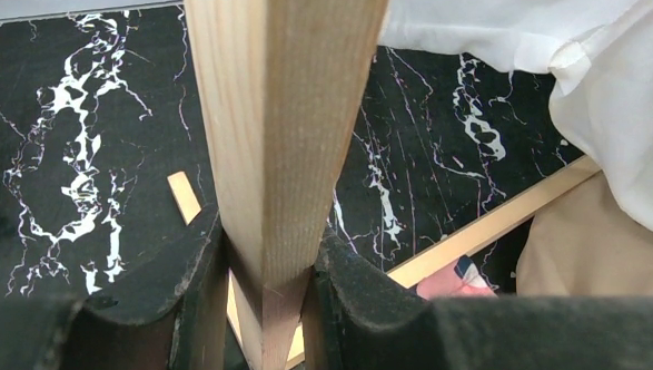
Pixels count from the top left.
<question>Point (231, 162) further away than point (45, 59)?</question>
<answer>No</answer>
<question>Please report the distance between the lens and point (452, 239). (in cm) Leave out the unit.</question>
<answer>29.9</answer>
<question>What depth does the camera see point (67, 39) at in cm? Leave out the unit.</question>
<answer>38.5</answer>
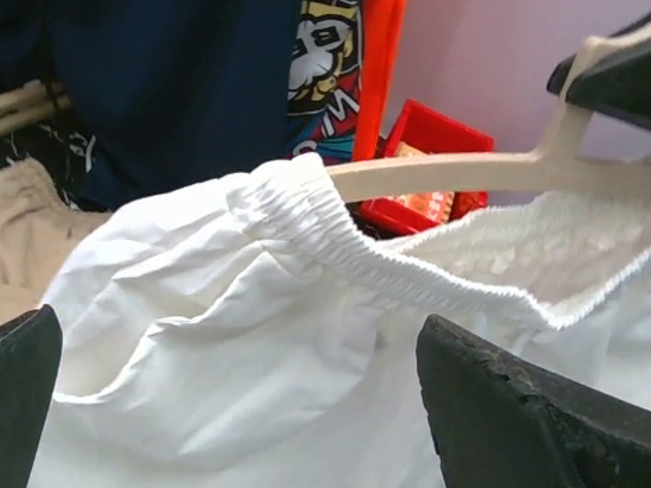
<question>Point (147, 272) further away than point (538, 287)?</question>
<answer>No</answer>
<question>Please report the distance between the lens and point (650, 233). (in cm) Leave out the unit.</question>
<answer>30.5</answer>
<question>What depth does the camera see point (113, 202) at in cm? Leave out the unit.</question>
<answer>57.9</answer>
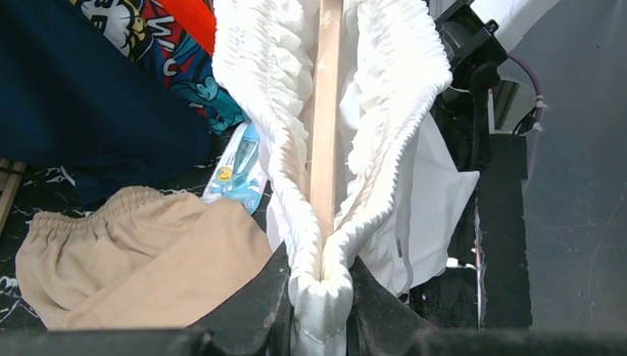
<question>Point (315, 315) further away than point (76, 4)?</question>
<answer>No</answer>
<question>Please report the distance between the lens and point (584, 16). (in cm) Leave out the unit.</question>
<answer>65.3</answer>
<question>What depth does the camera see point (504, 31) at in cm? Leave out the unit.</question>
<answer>46.6</answer>
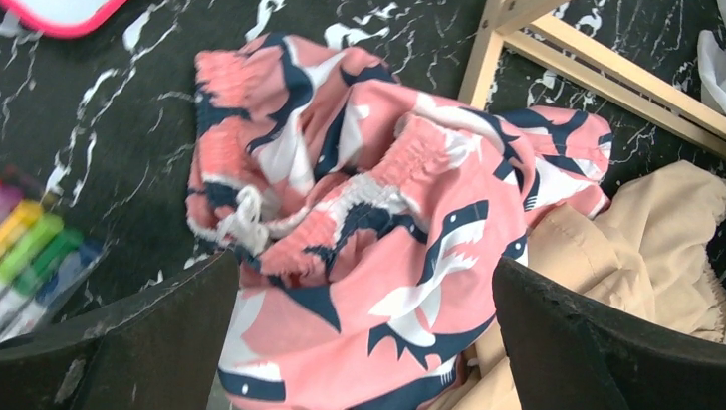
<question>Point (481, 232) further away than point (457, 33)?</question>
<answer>No</answer>
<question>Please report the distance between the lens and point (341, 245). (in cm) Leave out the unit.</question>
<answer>24.5</answer>
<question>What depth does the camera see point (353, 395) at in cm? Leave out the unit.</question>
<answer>27.3</answer>
